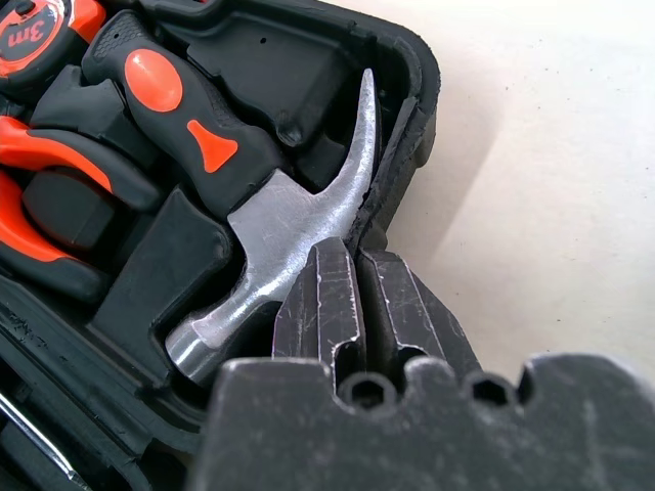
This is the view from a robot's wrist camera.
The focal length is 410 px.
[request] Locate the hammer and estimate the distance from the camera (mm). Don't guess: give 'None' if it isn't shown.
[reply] (257, 219), 120 mm
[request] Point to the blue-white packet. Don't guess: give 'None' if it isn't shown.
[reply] None
